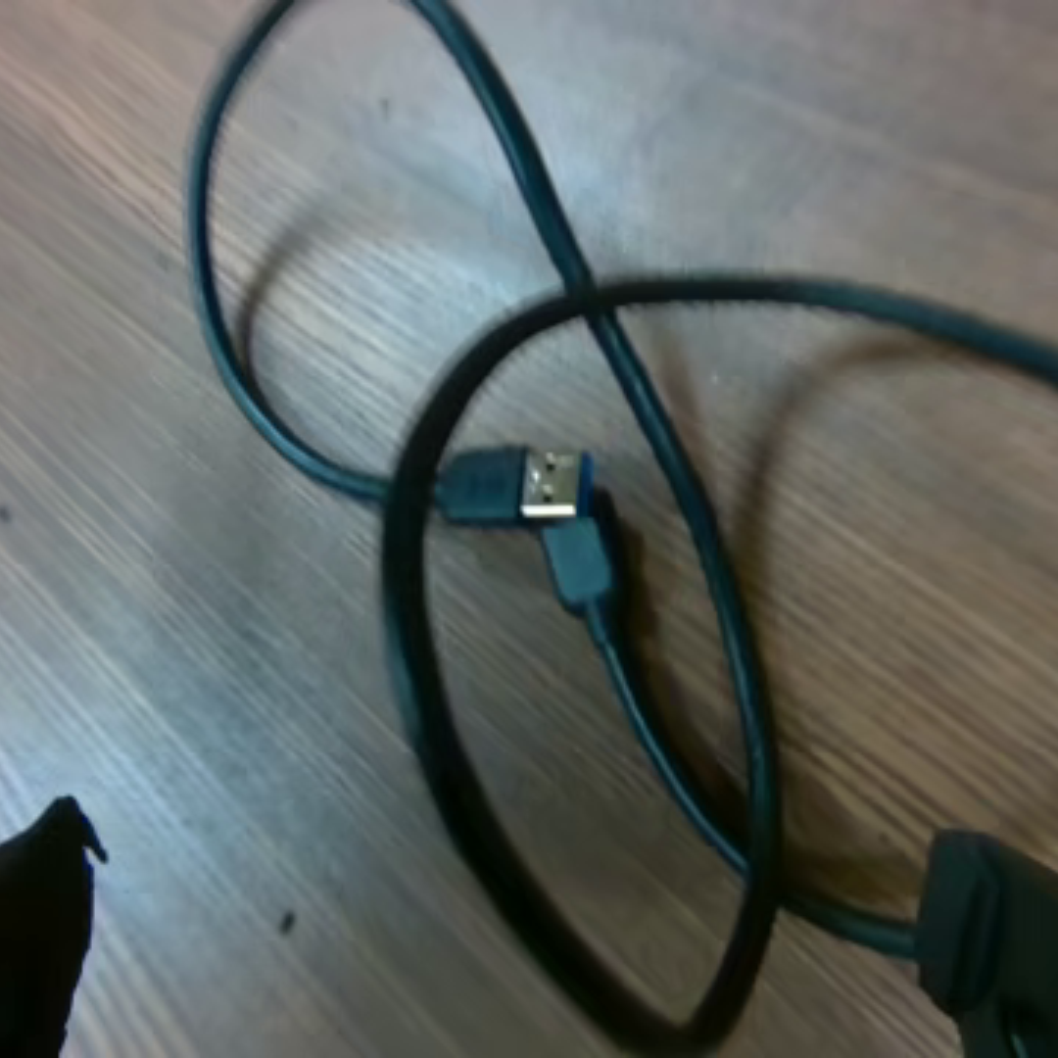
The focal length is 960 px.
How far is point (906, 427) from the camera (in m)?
0.17
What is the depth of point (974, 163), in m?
0.18
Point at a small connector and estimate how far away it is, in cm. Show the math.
Pixel: (506, 486)
Endpoints: (514, 448), (514, 524)
Apparent span = 524 − 448 = 76 px
Physical span ≈ 1.5 cm
Distance = focal length × physical span / apparent span = 960 × 1.5 / 76 = 18.9 cm
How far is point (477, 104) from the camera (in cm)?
22.5
